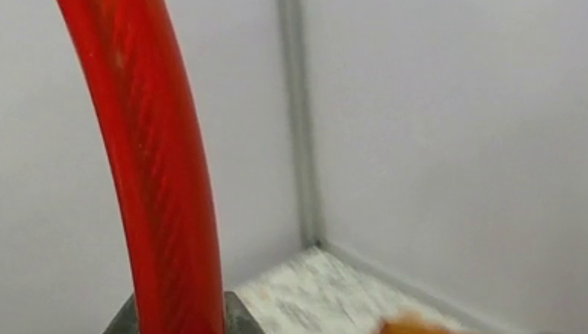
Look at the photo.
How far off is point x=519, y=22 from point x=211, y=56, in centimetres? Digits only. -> 40.9
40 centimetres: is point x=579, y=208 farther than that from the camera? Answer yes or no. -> yes
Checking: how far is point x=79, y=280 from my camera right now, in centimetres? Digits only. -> 91.2
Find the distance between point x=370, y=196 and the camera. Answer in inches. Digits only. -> 41.4
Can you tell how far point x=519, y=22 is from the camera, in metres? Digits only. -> 0.770
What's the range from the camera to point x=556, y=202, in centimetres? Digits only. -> 80.6
